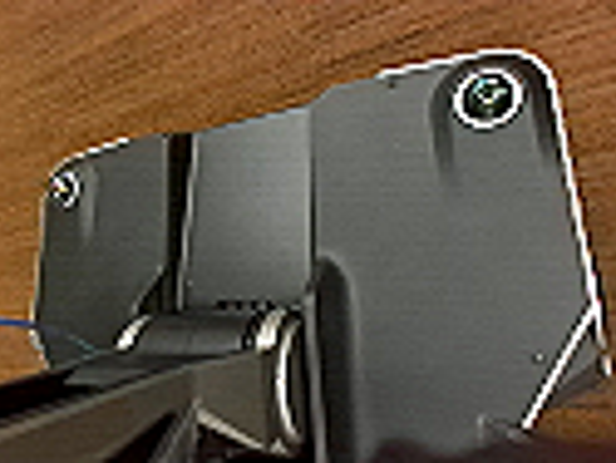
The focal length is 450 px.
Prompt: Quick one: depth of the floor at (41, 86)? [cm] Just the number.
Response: 95.4

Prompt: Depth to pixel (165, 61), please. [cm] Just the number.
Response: 83.1

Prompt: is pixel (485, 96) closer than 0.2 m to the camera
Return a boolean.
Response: False

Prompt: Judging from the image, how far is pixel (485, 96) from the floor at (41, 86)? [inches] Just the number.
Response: 37.5

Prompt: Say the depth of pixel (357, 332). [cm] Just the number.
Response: 41.7

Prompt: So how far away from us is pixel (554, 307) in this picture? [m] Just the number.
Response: 0.378

